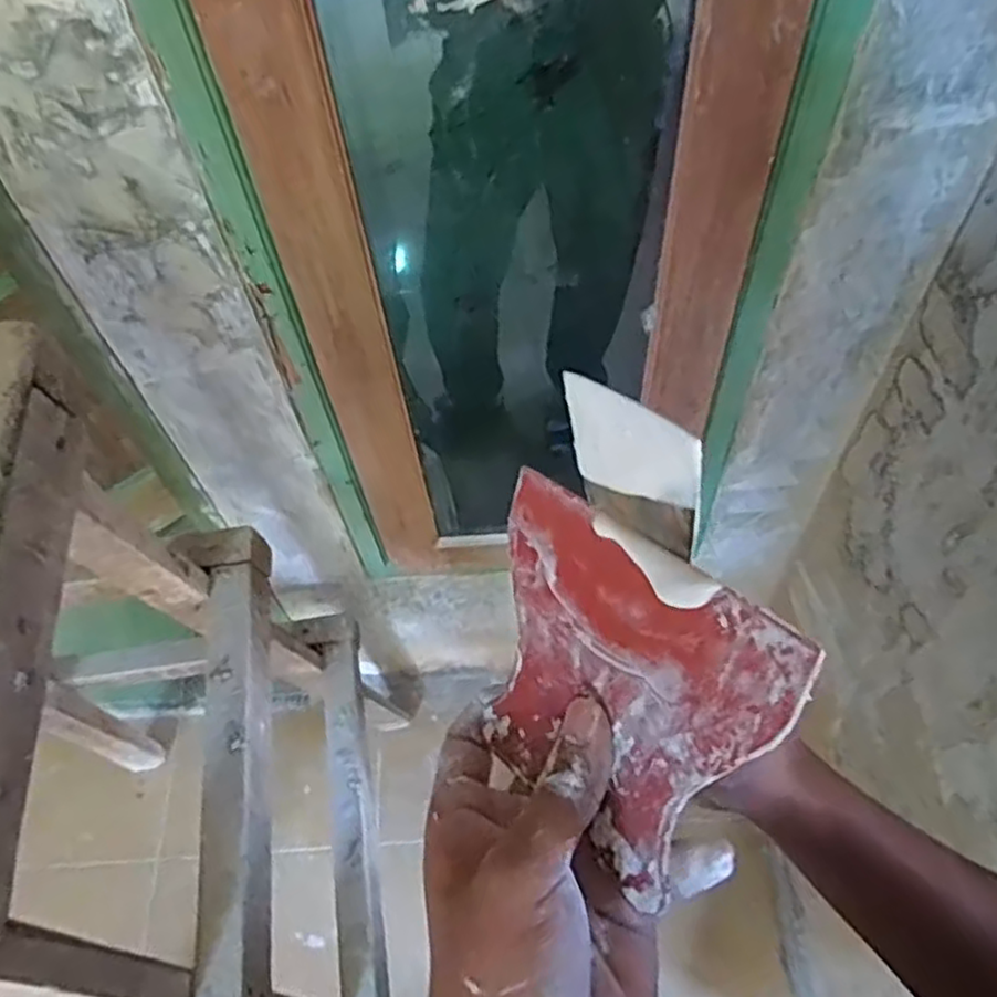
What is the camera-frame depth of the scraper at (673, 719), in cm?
24.8
